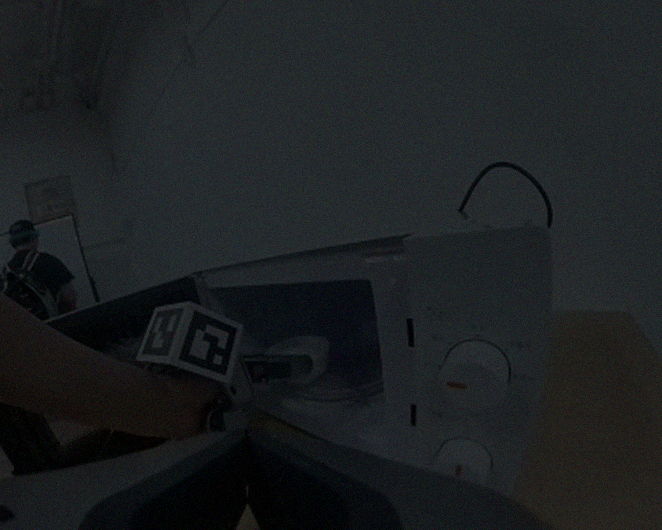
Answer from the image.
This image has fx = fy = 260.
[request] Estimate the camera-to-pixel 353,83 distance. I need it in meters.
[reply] 0.724
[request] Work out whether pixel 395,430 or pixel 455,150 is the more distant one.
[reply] pixel 455,150
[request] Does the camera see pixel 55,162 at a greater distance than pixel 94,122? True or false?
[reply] false
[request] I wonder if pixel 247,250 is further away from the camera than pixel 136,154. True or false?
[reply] false
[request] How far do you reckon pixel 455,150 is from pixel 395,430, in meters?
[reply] 0.648
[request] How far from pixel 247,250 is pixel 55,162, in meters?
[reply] 2.249
